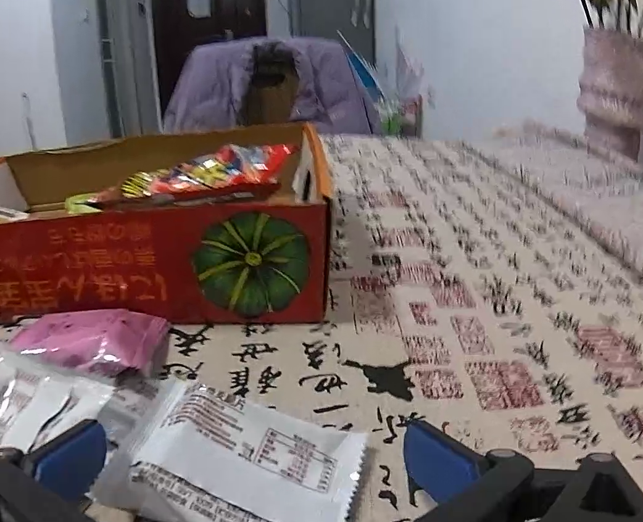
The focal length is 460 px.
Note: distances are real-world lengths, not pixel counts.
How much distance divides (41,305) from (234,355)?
0.398ft

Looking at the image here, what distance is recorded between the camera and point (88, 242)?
0.699ft

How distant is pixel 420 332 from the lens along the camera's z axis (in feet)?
0.798

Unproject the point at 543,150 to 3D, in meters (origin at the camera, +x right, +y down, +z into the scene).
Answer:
(0.354, -0.181, 0.654)

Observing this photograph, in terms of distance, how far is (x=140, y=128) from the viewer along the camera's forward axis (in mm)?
4055

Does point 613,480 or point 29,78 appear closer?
point 613,480

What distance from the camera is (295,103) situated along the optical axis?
1.205 m

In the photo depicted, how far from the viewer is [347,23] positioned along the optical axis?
280.6cm

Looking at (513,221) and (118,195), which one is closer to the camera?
(118,195)

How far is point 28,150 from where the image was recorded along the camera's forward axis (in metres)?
2.448

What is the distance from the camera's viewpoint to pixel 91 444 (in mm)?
100

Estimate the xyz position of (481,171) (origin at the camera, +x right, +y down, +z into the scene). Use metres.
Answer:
(0.207, -0.117, 0.559)

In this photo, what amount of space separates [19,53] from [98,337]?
2.962m

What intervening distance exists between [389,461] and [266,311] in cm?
10.8

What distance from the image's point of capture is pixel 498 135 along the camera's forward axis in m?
0.789

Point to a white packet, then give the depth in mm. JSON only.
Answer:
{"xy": [248, 472], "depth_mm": 122}

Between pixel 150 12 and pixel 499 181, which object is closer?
pixel 499 181

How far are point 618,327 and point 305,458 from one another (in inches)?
9.16
